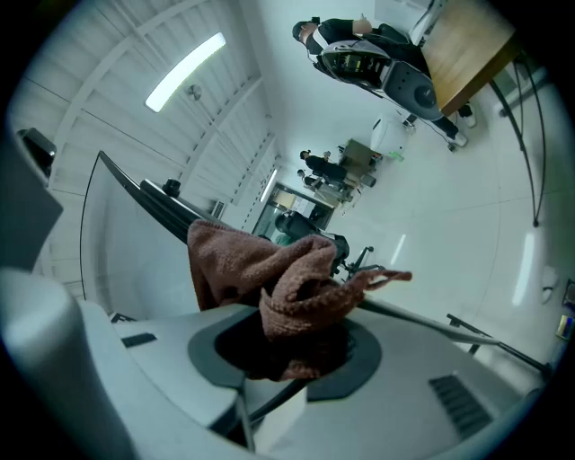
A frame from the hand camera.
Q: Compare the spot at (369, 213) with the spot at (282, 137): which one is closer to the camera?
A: the spot at (369, 213)
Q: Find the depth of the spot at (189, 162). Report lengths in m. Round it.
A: 1.7 m
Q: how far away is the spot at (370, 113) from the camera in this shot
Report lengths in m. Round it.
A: 1.6 m
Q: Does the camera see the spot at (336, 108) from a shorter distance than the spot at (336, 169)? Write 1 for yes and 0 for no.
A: 1
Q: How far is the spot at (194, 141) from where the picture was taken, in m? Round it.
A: 1.6 m
